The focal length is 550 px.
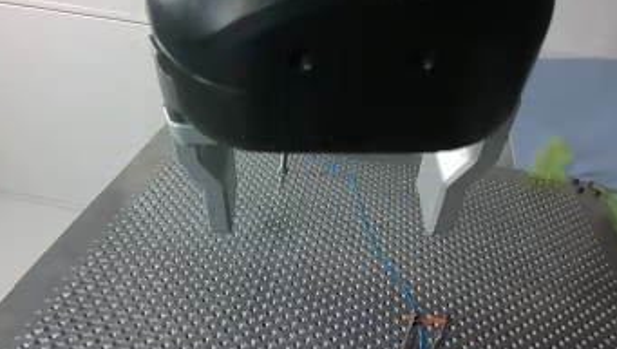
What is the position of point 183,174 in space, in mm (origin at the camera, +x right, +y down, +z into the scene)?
(-207, 0, 905)

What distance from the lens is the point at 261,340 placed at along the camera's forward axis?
61.5 cm

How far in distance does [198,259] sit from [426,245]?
1.093 ft

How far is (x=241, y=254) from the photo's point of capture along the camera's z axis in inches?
29.34

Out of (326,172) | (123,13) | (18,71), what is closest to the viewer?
(326,172)

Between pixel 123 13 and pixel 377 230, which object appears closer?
pixel 377 230

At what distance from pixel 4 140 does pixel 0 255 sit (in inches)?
15.37

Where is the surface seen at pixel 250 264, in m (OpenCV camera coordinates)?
(-0.077, 0.121, 0.727)

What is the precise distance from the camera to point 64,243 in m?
0.720

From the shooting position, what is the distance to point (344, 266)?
0.746m

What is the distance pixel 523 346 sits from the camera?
2.166 feet

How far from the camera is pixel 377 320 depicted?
0.664m

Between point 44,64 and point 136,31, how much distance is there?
335mm

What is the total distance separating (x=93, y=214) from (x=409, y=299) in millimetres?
457

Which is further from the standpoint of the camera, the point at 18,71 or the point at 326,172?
the point at 18,71

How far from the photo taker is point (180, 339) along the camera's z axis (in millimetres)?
603

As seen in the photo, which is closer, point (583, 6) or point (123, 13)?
point (583, 6)

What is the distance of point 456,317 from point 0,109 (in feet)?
5.336

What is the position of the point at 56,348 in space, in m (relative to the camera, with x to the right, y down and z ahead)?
(-0.267, 0.185, 0.570)

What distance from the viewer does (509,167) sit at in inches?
42.53

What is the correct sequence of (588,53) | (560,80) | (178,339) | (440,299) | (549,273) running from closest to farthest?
(178,339) → (440,299) → (549,273) → (560,80) → (588,53)

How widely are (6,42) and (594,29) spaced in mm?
1614

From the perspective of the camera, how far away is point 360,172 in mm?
981
